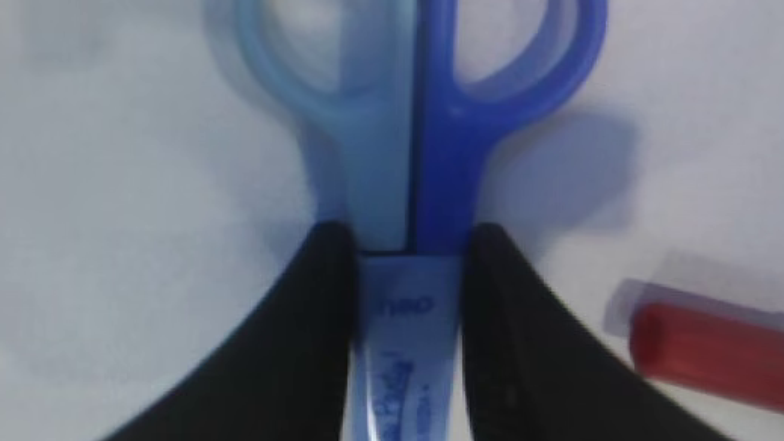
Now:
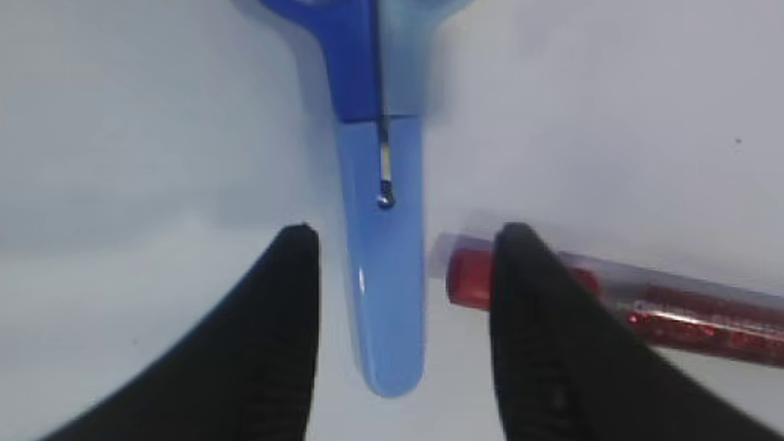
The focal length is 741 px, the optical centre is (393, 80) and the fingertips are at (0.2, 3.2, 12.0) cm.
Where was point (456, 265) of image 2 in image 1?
[650, 325]
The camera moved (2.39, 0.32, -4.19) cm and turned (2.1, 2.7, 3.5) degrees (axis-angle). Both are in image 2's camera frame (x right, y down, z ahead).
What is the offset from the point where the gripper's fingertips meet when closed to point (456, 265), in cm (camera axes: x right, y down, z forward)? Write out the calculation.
Same point in image 1: (650, 325)
Lens distortion: small
With the camera's turn undone = (650, 325) rotated by (-2.1, -2.7, -3.5) degrees = (630, 336)
Disparity in x = 630 - 456 = 174 px
Pixels from centre = 630 - 393 = 237 px
Depth = (focal length * move right - pixels from centre * move ahead) / disparity = (741 * 2.39 - 237 * (-4.19)) / 174 = (1770.99 - (-993.03)) / 174 = 2764.02 / 174 = 15.9 cm
Right of the camera = (x - centre x) * depth / focal length = (456 - 393) * 15.9 / 741 = 1.4 cm
Down from the camera = (y - centre y) * depth / focal length = (265 - 80) * 15.9 / 741 = 4.0 cm
Offset = (right, down, depth) - fingertips = (1.4, 4.0, 15.9) - (0.2, 3.2, 12.0) = (1.2, 0.8, 3.9) cm
Between the fingers? no
